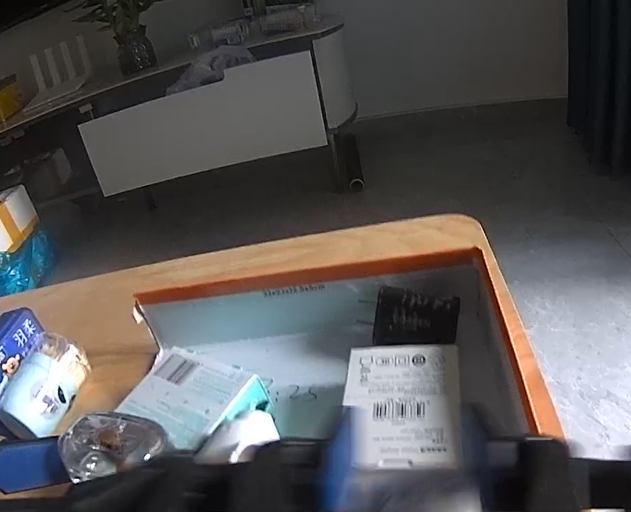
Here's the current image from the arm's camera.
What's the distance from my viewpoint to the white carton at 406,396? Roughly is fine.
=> The depth is 24 centimeters.
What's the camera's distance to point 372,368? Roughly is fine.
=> Approximately 26 centimeters.
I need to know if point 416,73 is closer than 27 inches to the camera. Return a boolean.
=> False
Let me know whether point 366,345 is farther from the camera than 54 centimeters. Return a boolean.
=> False
